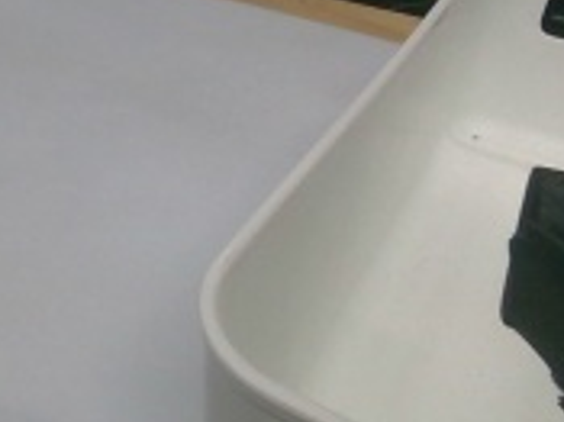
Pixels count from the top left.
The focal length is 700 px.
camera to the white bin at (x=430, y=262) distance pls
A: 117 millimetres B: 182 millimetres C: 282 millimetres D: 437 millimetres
C
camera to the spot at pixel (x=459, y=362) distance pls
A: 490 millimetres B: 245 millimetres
B
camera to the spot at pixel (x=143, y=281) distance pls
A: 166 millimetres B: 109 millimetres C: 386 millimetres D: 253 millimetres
D
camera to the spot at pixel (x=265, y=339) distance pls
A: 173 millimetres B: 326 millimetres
A
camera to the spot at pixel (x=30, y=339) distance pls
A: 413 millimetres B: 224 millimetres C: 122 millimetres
B
